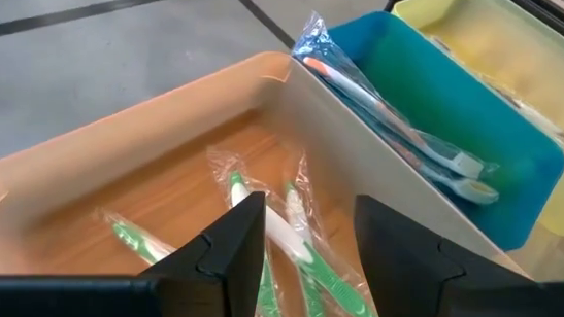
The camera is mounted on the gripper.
What is the depth value of pixel (21, 46) (centimeters)? Number only. 128.1
Compute the depth of pixel (506, 146) in camera coordinates. In centimeters, please. Number only. 26.7
Camera-to-pixel (103, 164) range (centimeters)? Number only. 18.6
So how far is pixel (21, 46) from pixel (347, 252) (centimeters)? Number only. 158.1
Quick one: pixel (8, 32) or pixel (277, 171), which is farther out from the camera? pixel (8, 32)
How far would I have to move to get from pixel (220, 127) to pixel (8, 32) in a straight line (centimeters)? Number only. 157.3
Distance between pixel (506, 146) and pixel (277, 171) please
In centimeters, please. Number only. 18.7
